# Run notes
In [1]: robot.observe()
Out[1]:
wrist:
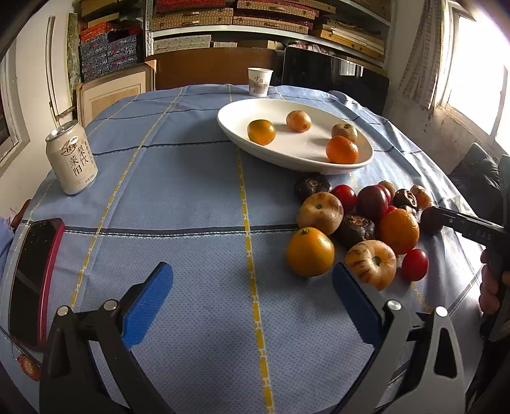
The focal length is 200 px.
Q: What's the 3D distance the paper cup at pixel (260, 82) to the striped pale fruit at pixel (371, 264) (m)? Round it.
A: 0.53
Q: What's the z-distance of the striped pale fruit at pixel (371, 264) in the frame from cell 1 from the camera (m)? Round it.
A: 0.13
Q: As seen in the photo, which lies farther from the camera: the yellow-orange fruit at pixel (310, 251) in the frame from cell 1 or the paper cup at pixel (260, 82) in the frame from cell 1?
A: paper cup
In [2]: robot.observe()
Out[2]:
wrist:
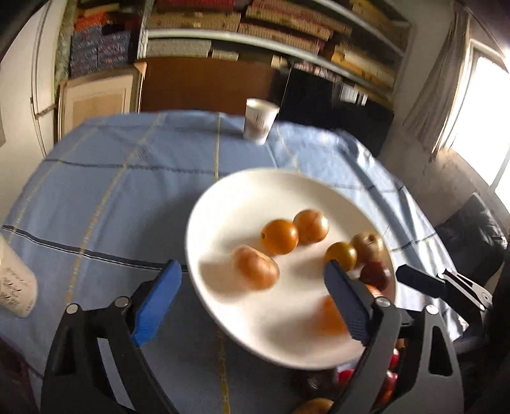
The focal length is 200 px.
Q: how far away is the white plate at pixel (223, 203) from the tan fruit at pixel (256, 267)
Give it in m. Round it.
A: 0.10
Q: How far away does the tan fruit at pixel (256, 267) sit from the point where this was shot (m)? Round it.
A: 0.15
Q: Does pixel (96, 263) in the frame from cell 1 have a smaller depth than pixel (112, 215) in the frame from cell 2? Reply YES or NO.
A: YES
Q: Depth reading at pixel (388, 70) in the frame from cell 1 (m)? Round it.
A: 1.08
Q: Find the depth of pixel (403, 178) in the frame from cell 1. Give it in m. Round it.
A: 0.28
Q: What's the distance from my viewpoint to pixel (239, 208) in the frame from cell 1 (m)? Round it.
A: 0.20
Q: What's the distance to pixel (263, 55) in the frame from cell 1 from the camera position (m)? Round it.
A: 1.02
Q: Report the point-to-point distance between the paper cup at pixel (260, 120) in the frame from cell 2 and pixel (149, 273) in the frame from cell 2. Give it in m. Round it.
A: 0.35
